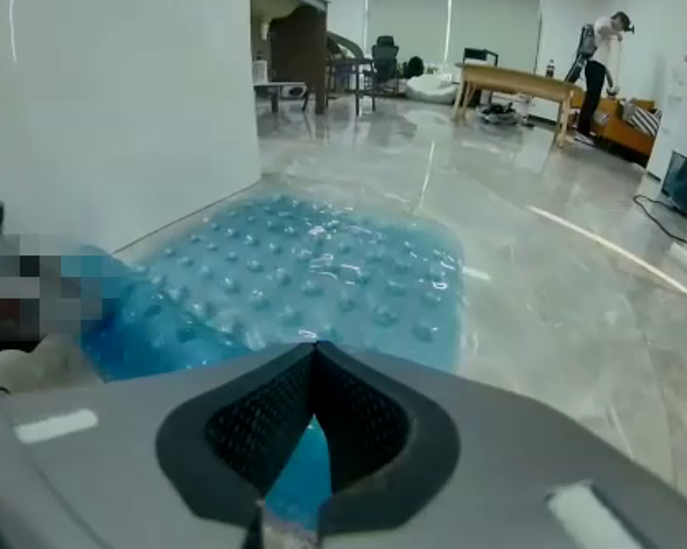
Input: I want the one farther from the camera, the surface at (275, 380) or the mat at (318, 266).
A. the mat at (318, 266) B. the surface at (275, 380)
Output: A.
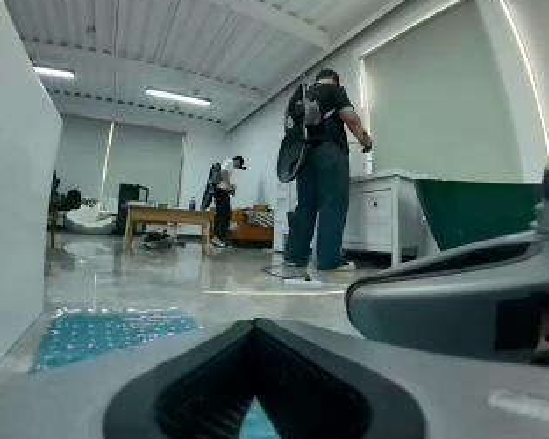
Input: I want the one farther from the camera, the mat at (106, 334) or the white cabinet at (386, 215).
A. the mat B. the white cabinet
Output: B.
